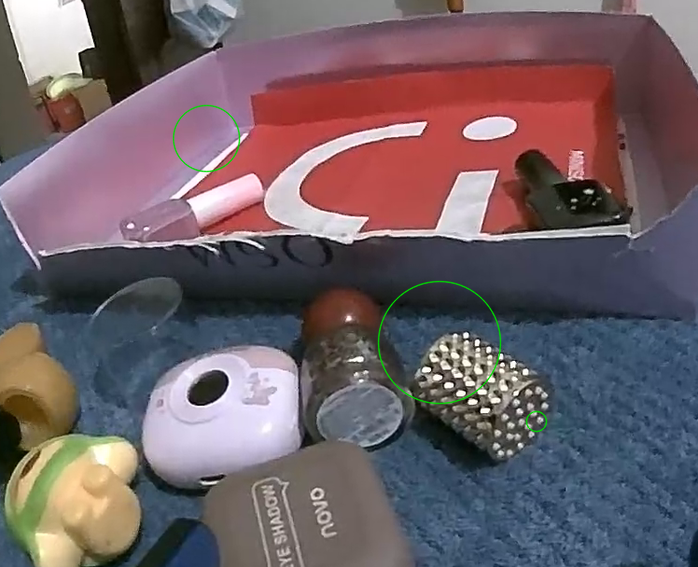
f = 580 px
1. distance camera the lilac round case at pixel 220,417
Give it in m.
0.153 metres
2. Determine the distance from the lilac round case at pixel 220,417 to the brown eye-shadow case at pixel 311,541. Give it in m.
0.048 metres
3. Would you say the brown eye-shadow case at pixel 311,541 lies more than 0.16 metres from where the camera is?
no
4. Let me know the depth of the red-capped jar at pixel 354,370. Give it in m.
0.154 metres
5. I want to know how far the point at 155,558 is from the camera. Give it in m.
0.091 metres
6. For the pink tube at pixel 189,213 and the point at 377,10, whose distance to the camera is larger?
the point at 377,10
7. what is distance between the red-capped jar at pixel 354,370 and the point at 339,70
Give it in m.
0.294 metres
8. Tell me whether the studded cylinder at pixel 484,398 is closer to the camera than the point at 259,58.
yes
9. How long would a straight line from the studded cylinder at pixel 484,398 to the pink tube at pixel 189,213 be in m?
0.191 metres
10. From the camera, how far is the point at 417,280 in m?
0.194 metres
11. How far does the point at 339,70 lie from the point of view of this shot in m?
0.389 metres
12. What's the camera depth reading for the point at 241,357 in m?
0.170 metres
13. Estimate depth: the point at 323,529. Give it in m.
0.121 metres
